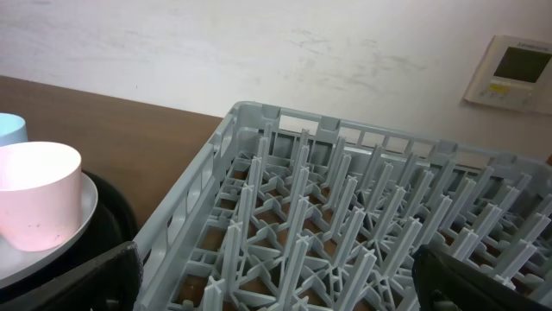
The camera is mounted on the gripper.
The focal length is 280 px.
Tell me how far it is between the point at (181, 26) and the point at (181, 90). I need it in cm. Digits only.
12.9
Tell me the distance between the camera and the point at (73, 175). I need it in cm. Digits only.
24.2
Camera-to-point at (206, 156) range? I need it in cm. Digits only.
28.6
